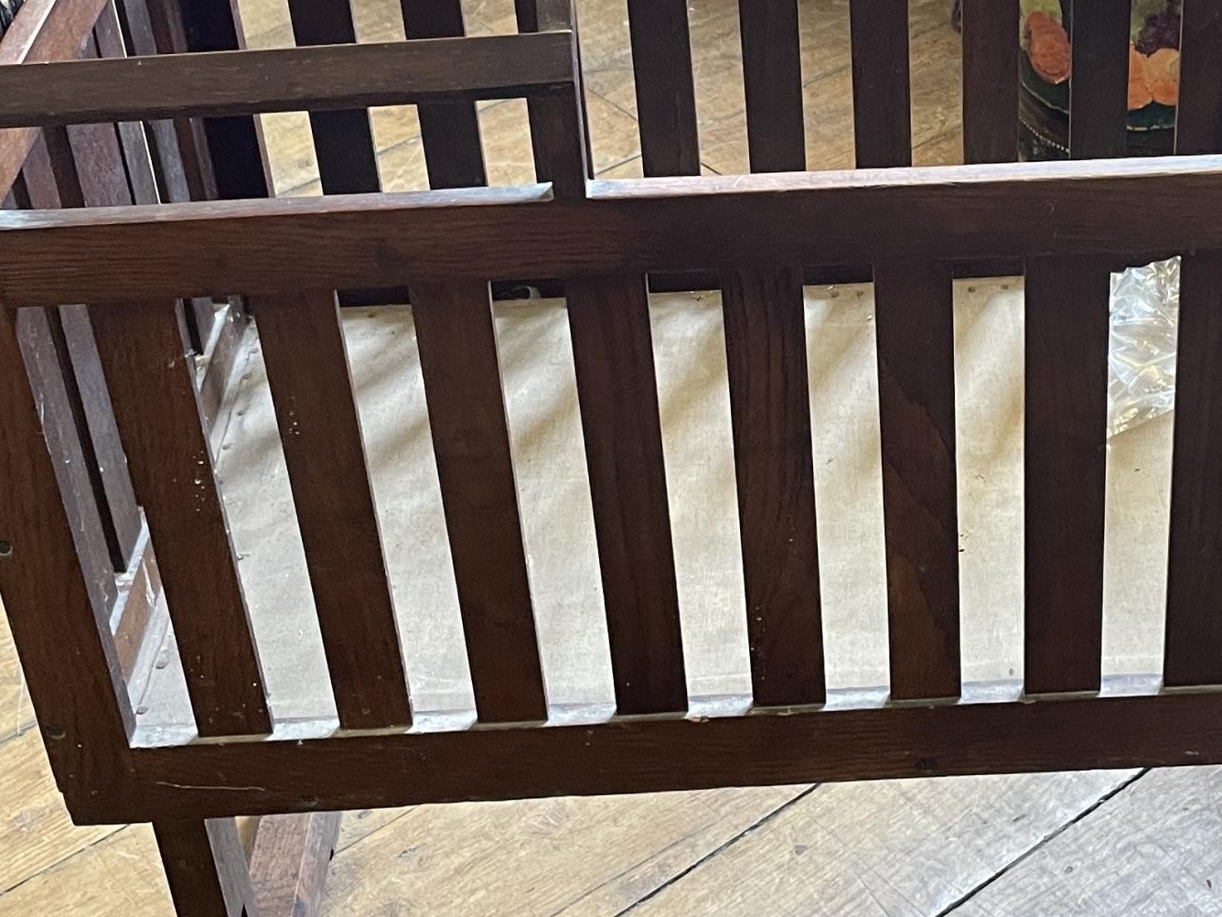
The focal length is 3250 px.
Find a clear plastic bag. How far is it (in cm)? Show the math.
Location: (1143, 343)
Endpoints: (1130, 428), (1152, 264)
Apparent size = √((1152 − 1130)² + (428 − 264)²) = 165 px
True size ≈ 10.4 cm
Distance = focal length × true size / apparent size = 3250 × 10.4 / 165 = 204.8 cm
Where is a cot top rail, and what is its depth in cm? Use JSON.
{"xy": [910, 209], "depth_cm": 147.8}
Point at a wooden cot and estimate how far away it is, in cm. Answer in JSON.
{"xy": [480, 677], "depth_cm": 160.2}
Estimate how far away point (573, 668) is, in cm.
169.3
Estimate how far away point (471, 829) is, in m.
2.07
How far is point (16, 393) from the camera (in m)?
1.50
